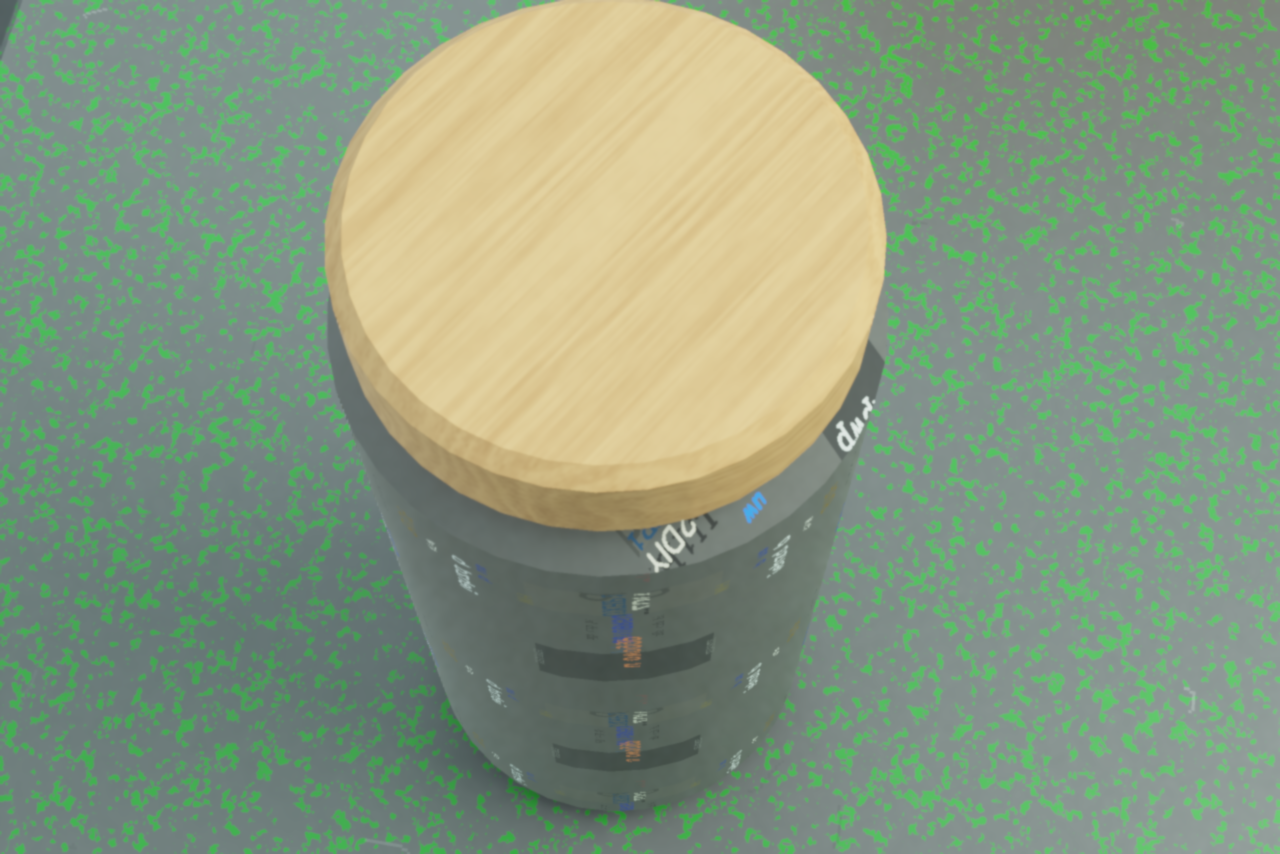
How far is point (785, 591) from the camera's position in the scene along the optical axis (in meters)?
0.227

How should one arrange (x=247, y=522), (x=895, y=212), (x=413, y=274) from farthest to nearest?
1. (x=895, y=212)
2. (x=247, y=522)
3. (x=413, y=274)

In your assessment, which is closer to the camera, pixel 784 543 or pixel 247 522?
pixel 784 543

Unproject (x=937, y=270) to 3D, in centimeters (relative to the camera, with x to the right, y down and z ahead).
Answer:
(5.6, -3.0, 35.3)

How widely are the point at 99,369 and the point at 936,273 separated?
0.517 ft

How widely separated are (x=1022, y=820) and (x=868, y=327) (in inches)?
6.03

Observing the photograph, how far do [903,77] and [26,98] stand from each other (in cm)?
17.4

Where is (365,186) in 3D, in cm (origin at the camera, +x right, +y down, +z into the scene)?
(-2.8, -2.5, 19.0)

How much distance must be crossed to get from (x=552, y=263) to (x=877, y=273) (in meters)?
0.033

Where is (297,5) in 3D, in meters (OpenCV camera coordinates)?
(-0.069, -0.085, 0.376)

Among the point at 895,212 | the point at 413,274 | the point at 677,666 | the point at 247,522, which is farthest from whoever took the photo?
the point at 895,212

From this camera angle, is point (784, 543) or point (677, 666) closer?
point (784, 543)

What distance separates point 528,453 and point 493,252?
0.073 feet

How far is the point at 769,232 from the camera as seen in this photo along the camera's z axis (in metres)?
0.188

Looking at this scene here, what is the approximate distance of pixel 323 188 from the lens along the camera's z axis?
1.179 feet

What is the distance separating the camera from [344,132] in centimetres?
36.4

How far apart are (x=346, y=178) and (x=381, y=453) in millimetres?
29

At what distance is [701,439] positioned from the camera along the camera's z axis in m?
0.179

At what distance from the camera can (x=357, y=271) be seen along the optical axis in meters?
0.186

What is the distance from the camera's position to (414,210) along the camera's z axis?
189mm

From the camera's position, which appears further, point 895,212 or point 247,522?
point 895,212

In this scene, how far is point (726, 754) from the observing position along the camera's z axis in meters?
0.293

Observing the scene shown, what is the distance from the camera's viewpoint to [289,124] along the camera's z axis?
14.37 inches
